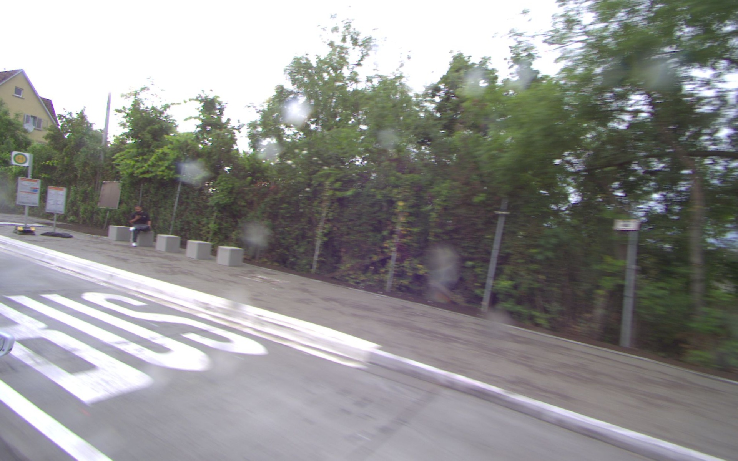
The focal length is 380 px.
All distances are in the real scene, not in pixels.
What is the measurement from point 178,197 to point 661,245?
50.1 feet

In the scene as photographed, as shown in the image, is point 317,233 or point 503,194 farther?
point 317,233

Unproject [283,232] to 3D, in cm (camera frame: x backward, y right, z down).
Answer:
(-1171, -268, -25)

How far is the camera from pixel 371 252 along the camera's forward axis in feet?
33.7

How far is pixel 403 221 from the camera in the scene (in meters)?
9.49

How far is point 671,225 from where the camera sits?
743 cm

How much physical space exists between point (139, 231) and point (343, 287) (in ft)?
25.9

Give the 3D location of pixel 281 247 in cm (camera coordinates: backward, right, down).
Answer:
(-1219, -285, 21)

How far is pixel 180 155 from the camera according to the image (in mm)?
14754

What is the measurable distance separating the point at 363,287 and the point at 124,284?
5.31 m

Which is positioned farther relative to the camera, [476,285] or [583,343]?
[476,285]

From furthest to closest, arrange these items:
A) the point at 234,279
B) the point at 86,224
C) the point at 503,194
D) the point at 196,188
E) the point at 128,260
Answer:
the point at 86,224 → the point at 196,188 → the point at 128,260 → the point at 234,279 → the point at 503,194

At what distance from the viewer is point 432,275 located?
9038 mm

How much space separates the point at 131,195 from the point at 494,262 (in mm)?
15795

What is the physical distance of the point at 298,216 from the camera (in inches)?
457

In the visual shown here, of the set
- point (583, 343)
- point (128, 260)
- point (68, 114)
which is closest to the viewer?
point (583, 343)

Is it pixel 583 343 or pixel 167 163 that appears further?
pixel 167 163

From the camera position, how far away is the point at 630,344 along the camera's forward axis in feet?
21.2

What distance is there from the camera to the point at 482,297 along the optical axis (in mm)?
8503

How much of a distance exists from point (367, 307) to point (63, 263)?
7.04 metres

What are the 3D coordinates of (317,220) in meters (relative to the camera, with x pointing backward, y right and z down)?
(-11.44, -1.62, -0.59)

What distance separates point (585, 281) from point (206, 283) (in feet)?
25.2

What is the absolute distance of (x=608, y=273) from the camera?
6.97 m
